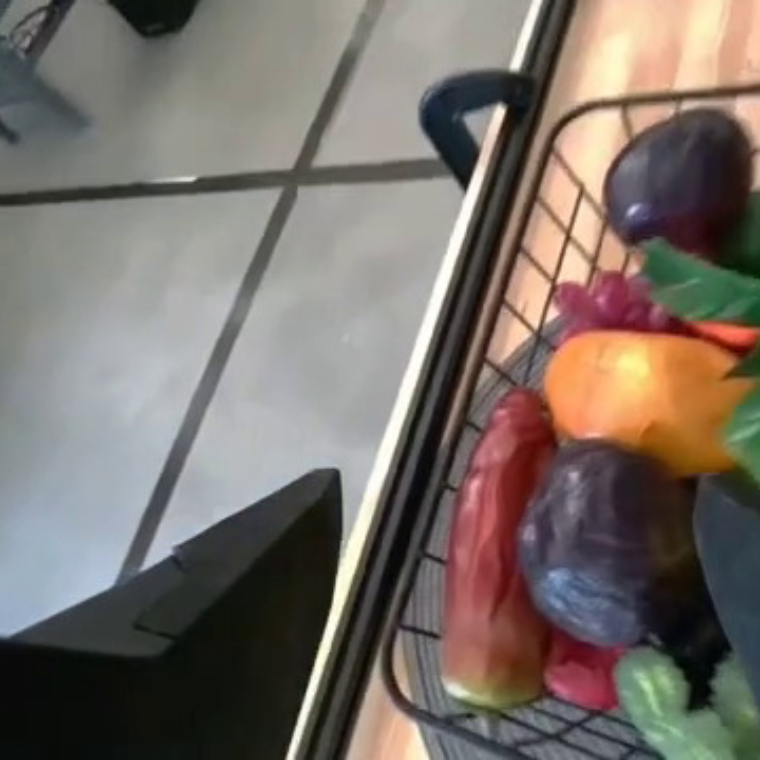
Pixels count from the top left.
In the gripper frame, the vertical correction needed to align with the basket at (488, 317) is 5.2 centimeters down.
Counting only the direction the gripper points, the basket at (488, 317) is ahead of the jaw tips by 32.5 centimeters.
